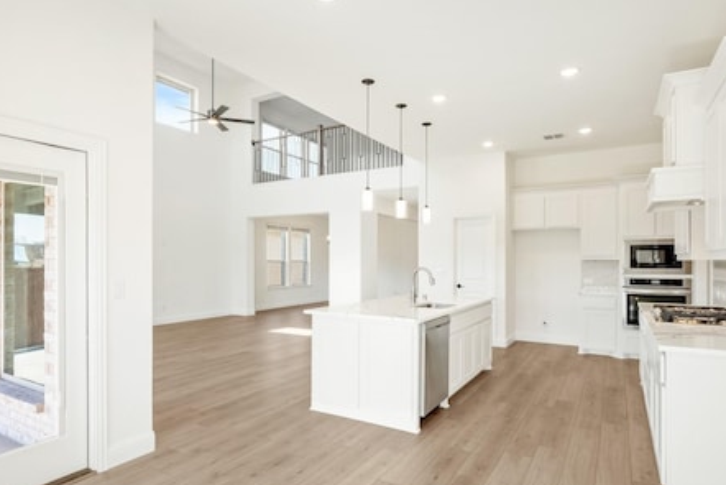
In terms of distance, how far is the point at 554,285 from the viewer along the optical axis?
723 cm

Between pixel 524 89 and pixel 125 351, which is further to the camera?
pixel 524 89

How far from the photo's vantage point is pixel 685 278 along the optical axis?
5615 mm

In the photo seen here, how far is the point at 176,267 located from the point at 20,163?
710 cm

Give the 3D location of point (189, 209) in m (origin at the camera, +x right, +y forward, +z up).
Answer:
(-3.76, 9.69, 0.70)

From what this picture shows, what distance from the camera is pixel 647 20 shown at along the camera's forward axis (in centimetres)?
323

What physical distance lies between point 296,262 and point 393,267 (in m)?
2.81

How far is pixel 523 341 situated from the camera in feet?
24.2

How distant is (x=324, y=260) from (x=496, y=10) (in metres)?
11.1

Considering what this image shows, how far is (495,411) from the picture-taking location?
13.3 feet

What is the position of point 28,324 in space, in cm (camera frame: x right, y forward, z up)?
(-199, 264, -49)

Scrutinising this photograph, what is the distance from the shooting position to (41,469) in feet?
8.54

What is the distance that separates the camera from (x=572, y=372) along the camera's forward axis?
5.46m

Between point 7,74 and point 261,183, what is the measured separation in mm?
8050

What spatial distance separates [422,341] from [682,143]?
2480 millimetres

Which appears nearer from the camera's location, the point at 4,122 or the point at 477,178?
the point at 4,122

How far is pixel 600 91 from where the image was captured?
14.9 feet

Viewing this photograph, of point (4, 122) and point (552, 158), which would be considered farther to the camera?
point (552, 158)

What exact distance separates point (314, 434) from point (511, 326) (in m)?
4.61

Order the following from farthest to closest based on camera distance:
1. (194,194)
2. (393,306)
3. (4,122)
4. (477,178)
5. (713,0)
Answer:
(194,194)
(477,178)
(393,306)
(713,0)
(4,122)

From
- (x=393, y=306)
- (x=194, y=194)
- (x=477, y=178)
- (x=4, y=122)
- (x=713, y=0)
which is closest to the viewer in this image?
(x=4, y=122)

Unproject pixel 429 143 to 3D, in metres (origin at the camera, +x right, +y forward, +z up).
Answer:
(0.98, 6.66, 1.44)

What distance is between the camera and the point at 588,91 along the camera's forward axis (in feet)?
14.9
